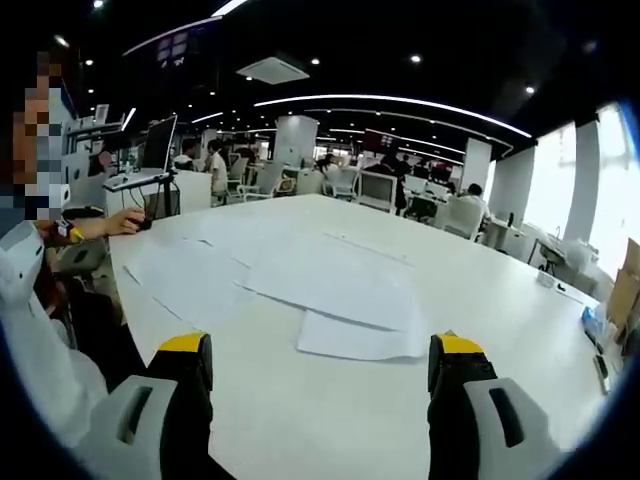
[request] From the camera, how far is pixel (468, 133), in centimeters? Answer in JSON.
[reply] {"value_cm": 401}
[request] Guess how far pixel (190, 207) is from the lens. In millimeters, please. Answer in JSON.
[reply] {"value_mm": 1984}
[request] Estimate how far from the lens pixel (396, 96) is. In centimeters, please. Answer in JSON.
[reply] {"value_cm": 336}
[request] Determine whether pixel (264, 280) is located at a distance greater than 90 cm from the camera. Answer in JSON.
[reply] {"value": false}
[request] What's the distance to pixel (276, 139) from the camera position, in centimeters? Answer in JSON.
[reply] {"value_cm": 484}
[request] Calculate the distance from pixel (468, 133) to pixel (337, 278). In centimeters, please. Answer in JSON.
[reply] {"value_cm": 611}
